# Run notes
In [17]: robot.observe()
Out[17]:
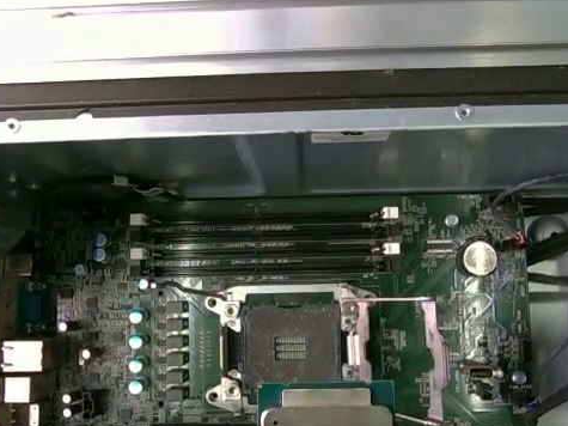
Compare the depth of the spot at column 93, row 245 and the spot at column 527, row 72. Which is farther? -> the spot at column 93, row 245
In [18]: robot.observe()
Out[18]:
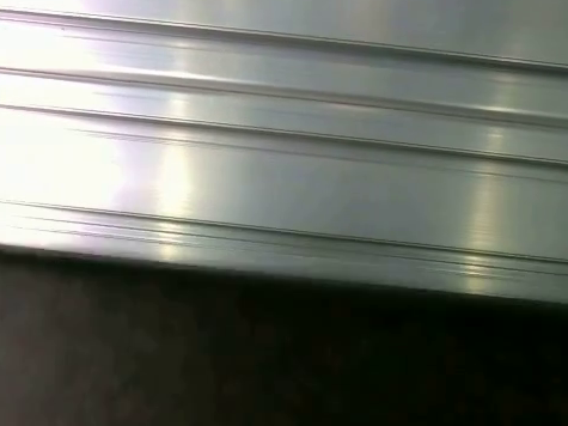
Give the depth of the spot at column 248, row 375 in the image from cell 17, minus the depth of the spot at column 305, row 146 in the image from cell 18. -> 96 millimetres
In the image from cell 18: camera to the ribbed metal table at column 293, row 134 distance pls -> 180 millimetres
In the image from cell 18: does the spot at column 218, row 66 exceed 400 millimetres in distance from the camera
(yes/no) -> no
